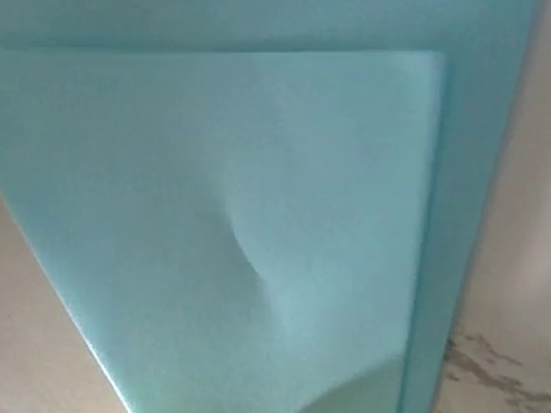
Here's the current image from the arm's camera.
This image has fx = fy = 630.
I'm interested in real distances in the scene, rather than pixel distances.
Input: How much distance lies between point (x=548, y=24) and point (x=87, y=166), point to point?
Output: 68 millimeters
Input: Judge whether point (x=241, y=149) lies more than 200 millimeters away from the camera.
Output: no
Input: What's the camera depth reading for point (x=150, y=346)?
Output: 96 millimeters
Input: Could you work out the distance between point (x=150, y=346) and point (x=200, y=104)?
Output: 38 millimeters
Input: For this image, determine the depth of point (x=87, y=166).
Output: 101 millimeters
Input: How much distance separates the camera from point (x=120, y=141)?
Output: 98 millimeters
